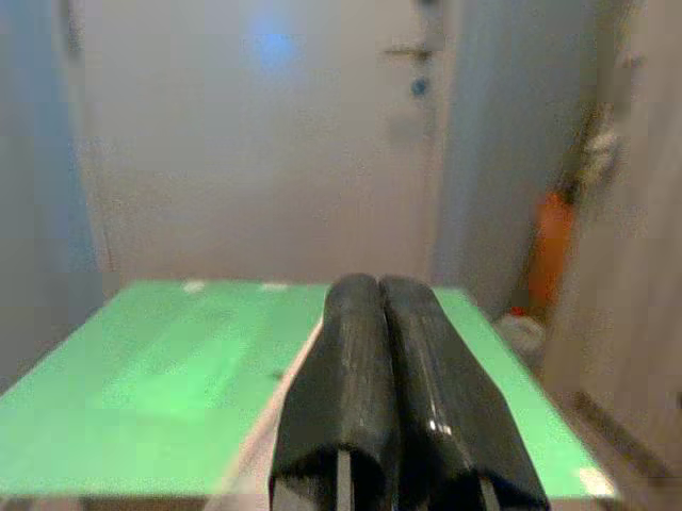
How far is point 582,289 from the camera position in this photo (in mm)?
978

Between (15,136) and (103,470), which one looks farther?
(15,136)

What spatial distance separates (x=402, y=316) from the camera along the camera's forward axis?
0.254 ft

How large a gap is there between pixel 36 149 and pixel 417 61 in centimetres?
91.9

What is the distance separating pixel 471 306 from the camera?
74.0 cm

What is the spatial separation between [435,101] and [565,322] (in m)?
0.64

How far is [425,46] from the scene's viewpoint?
1066mm

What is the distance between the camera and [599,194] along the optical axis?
0.93 m

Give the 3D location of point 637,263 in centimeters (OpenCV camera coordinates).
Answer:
(57.3, 0.9, 84.6)

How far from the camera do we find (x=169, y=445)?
1.409 ft

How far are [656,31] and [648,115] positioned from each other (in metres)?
0.15

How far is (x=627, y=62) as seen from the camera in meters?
0.86

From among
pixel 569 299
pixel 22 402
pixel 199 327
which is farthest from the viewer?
pixel 569 299

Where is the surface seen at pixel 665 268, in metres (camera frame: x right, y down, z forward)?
(0.589, 0.018, 0.795)

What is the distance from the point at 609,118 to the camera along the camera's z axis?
0.90 m

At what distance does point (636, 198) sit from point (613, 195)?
0.05 meters

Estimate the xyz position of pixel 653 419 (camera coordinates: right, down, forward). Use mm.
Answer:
(591, 308, 831)

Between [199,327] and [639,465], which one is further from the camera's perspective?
[639,465]

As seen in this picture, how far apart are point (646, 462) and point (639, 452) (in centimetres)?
1.8

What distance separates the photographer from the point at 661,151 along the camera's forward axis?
31.50 inches

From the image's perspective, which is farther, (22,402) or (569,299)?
(569,299)

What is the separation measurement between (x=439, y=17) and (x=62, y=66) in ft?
2.85

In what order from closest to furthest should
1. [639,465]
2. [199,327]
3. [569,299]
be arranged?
1. [199,327]
2. [639,465]
3. [569,299]
